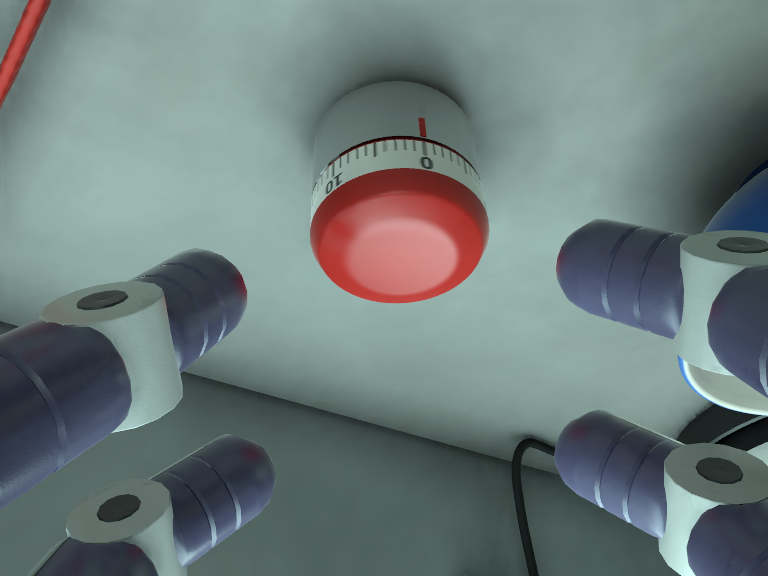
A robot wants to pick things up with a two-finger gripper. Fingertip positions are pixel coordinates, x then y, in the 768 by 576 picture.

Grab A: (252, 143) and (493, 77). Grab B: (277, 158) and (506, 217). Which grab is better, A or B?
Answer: B

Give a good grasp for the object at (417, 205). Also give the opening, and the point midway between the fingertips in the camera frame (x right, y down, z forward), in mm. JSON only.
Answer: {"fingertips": [[281, 202], [510, 186]], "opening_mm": 83, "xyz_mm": [4, -34, 252]}

